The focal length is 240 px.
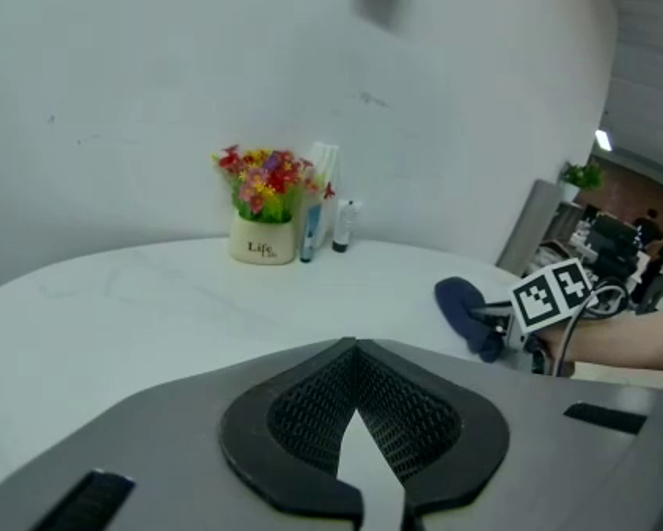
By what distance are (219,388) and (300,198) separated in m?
0.355

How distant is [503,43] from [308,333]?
2.845 ft

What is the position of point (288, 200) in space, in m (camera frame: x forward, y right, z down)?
(0.374, -0.072, -0.105)

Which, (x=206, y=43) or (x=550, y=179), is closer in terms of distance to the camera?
(x=206, y=43)

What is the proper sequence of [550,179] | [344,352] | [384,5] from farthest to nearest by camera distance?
[550,179] > [384,5] > [344,352]

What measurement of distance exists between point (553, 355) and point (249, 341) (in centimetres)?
39.7

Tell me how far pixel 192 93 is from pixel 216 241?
0.890 ft

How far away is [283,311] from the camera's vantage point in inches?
13.76

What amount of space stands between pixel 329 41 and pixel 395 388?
0.490 m

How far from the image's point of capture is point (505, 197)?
77.7cm

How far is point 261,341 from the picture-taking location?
0.987ft

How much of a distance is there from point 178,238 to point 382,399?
473 mm

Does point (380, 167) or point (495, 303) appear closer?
point (495, 303)

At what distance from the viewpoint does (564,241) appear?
43.93 inches

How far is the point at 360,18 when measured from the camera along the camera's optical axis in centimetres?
28.8

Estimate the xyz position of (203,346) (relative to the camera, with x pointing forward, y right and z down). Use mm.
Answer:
(274, -156, 102)

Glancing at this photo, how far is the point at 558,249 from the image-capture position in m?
1.034

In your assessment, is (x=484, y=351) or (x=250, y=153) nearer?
(x=484, y=351)

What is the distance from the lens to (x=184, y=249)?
1.332 ft

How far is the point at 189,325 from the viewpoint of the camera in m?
0.290

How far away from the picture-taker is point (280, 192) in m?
0.342

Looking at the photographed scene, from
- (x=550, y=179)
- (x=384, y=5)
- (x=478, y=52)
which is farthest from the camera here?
(x=550, y=179)

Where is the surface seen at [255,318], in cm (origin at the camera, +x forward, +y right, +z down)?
(32.9, -10.6, 7.5)
